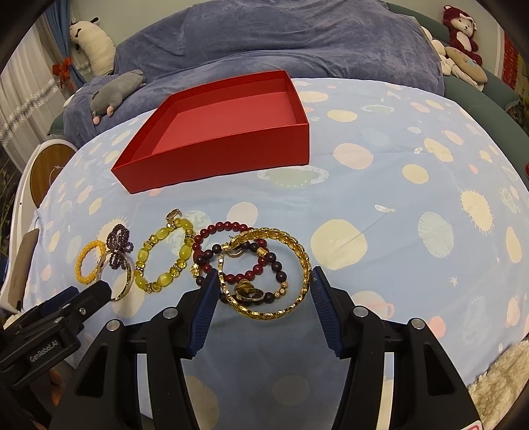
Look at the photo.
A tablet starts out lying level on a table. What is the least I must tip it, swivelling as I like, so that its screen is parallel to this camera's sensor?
roughly 37 deg
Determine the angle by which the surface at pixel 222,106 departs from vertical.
roughly 87 deg
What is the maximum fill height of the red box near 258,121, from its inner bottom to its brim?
roughly 0.05 meters
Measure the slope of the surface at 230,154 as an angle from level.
roughly 89 deg
